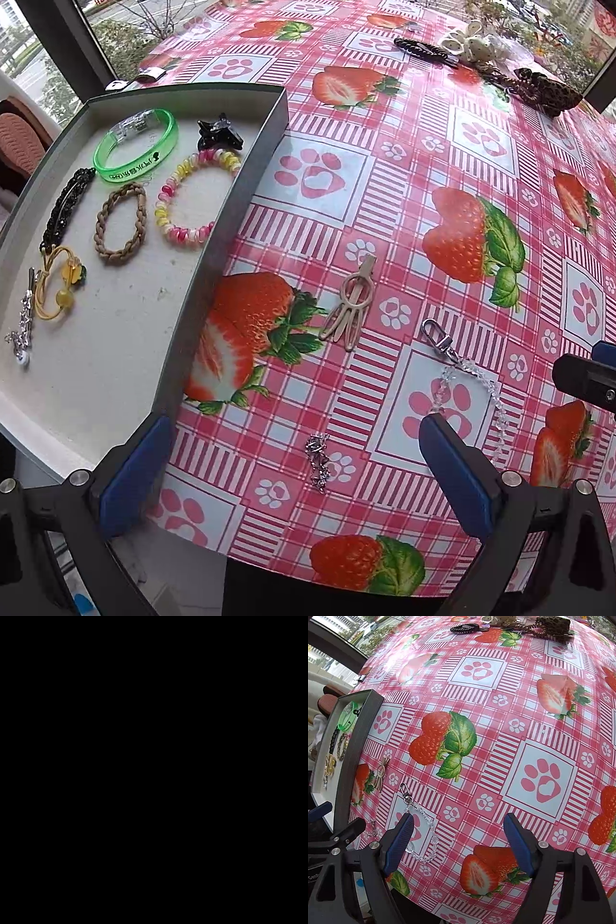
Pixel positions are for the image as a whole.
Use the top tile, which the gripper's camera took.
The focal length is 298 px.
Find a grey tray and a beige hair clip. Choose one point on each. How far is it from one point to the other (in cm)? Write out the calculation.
Grey tray: pixel (240, 192), depth ≈ 15.7 cm
Beige hair clip: pixel (350, 303), depth ≈ 16.5 cm
Gap in the image plane ≈ 9.0 cm
Depth gap = 16.5 − 15.7 = 0.8 cm
Distance = √(gap in the image plane² + depth gap²) = √(9.0² + 0.8²) = 9.0 cm
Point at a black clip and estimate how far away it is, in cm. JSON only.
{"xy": [66, 207], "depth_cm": 17.5}
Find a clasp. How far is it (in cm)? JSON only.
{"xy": [444, 343], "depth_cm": 16.1}
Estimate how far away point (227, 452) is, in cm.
16.0
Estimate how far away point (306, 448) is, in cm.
15.5
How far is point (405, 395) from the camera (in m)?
0.162
